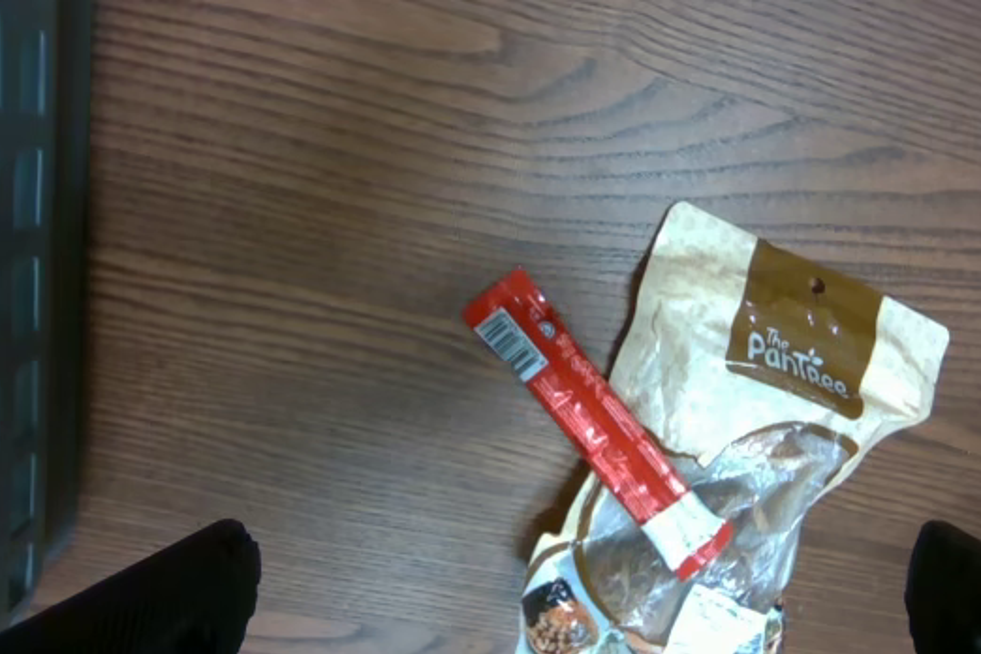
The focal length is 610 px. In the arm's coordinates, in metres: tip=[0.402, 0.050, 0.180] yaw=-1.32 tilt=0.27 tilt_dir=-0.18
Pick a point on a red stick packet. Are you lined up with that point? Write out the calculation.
Red stick packet: pixel (510, 316)
Where the gripper would land: (526, 333)
Gap right in the image ≈ -0.007 m
Gap up in the image ≈ 0.008 m
Image right, in the arm's axes = (cos(yaw), sin(yaw)) = (cos(-1.32), sin(-1.32)) = (0.248, -0.969)
Image up, in the arm's axes = (-sin(yaw), cos(yaw)) = (0.969, 0.248)
Move = gap right × image right + gap up × image up = -0.007 × (0.248, -0.969) + 0.008 × (0.969, 0.248) = (0.006, 0.009) m
Target = tip + move = (0.402, 0.050) + (0.006, 0.009) = (0.408, 0.059) m
Length of the move = √(0.006² + 0.009²) = 0.011 m
Lined up (within 0.02 m)? 0.011 < 0.02, so yes
